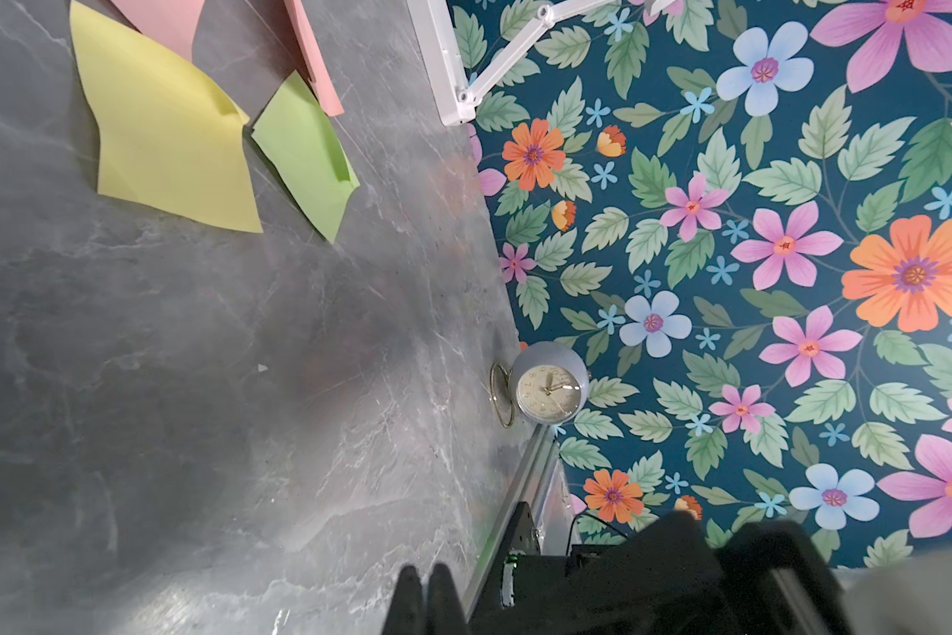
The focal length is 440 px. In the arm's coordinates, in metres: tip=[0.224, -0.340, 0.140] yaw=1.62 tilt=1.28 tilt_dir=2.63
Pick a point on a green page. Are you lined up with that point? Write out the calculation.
Green page: at (293, 131)
Going straight down, the gripper lands at: (114, 585)
Error right in the picture ≈ 0.025 m
Error up in the picture ≈ 0.228 m
Picture right, in the arm's axes = (cos(yaw), sin(yaw)) = (cos(1.62), sin(1.62)) = (-0.049, 0.999)
Picture up, in the arm's axes = (-sin(yaw), cos(yaw)) = (-0.999, -0.049)
Move = error right · picture right + error up · picture up = 0.025 · (-0.049, 0.999) + 0.228 · (-0.999, -0.049) = (-0.229, 0.014) m
Goal = tip + move = (0.224, -0.340) + (-0.229, 0.014) = (-0.005, -0.326) m
Distance to move = √((-0.229)² + 0.014²) = 0.229 m
Lined up (within 0.02 m)? 0.229 ≥ 0.02, so no
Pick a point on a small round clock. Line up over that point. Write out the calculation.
Small round clock: at (548, 387)
Going straight down, the gripper lands at: (114, 585)
Error right in the picture ≈ 0.371 m
Error up in the picture ≈ 0.179 m
Picture right, in the arm's axes = (cos(yaw), sin(yaw)) = (cos(1.62), sin(1.62)) = (-0.049, 0.999)
Picture up, in the arm's axes = (-sin(yaw), cos(yaw)) = (-0.999, -0.049)
Move = error right · picture right + error up · picture up = 0.371 · (-0.049, 0.999) + 0.179 · (-0.999, -0.049) = (-0.197, 0.362) m
Goal = tip + move = (0.224, -0.340) + (-0.197, 0.362) = (0.027, 0.022) m
Distance to move = √((-0.197)² + 0.362²) = 0.412 m
Lined up to begin with (within 0.02 m)? 0.412 ≥ 0.02, so no
